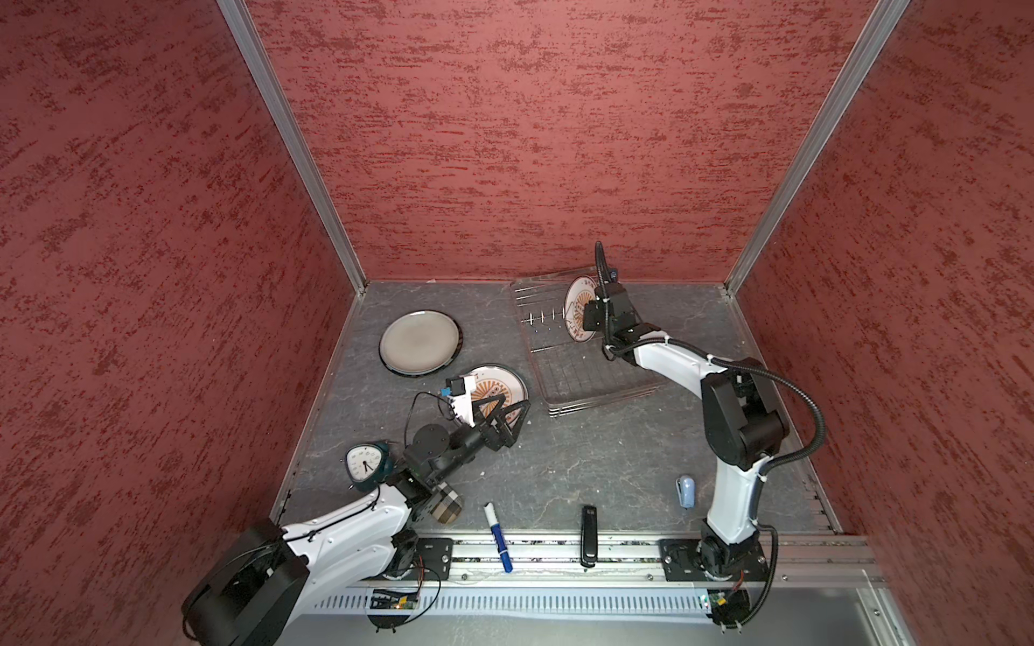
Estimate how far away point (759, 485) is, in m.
0.564
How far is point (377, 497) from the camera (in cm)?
58.1
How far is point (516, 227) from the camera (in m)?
1.118
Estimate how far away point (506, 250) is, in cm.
118.0
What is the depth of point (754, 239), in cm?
113.1
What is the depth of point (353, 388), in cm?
99.6
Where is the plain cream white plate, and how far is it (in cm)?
(418, 343), 105.7 cm
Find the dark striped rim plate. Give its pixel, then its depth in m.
(417, 343), 1.055 m
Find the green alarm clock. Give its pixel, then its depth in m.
(369, 464), 0.833 m
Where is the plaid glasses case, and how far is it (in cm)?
(447, 508), 78.4 cm
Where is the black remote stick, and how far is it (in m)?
(588, 515), 0.783 m
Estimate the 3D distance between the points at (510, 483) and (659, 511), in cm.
31.9
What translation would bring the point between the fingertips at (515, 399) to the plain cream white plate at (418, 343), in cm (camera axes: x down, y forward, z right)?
-9.4, 28.5, -27.3
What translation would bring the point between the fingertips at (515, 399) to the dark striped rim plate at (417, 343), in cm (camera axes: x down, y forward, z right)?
-9.3, 28.3, -27.6
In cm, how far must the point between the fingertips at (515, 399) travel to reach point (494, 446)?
11.1
